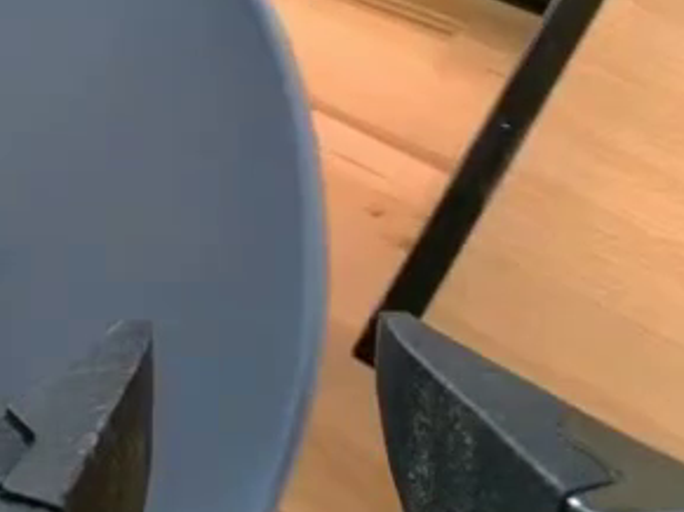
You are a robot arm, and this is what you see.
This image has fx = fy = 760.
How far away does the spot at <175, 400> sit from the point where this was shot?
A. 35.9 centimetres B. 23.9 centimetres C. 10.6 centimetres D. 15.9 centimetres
D
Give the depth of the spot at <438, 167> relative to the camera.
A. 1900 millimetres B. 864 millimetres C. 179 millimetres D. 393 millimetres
D
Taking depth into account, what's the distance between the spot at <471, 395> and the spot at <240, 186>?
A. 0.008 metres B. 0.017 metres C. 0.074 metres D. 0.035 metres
C
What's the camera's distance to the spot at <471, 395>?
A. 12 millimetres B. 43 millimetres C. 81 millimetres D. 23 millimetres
C
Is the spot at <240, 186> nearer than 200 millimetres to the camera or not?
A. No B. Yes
B
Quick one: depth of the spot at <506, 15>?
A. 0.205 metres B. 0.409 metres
B
